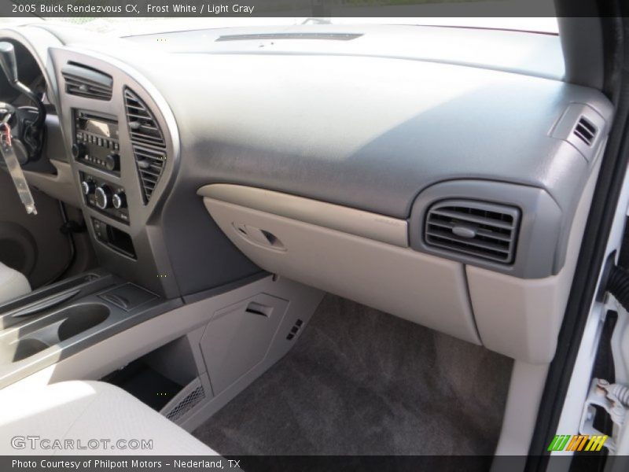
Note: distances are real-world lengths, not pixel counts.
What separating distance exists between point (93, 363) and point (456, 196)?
99 cm

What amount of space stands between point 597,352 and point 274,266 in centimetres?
88

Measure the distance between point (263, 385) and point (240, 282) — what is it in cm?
48

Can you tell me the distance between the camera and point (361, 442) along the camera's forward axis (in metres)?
1.73

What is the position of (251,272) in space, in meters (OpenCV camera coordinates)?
(-0.21, 0.12, 1.72)

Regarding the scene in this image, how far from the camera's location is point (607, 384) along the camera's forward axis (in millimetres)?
1229

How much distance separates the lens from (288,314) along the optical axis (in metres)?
1.96

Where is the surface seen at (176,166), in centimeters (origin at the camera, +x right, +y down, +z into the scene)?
(-34, -17, 128)

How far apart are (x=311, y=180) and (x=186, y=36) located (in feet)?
4.29

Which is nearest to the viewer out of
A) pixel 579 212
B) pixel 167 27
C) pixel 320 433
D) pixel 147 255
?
pixel 579 212

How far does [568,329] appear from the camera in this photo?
1.16 metres

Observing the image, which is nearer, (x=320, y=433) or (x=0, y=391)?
(x=0, y=391)

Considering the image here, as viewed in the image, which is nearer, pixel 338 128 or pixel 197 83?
pixel 338 128

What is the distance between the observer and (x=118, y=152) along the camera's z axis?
1432 millimetres

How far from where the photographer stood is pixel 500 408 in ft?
5.38

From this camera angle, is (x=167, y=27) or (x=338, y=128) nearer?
(x=338, y=128)

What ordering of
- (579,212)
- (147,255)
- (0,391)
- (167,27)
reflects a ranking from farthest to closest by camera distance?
(167,27) → (147,255) → (0,391) → (579,212)

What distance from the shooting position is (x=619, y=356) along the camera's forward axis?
119 centimetres

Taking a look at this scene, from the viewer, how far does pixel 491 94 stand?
989 mm

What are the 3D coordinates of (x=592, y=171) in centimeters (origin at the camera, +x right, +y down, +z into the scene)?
(50, -12, 93)

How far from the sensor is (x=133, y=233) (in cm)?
148

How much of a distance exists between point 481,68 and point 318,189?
45 cm

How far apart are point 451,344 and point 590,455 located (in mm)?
538
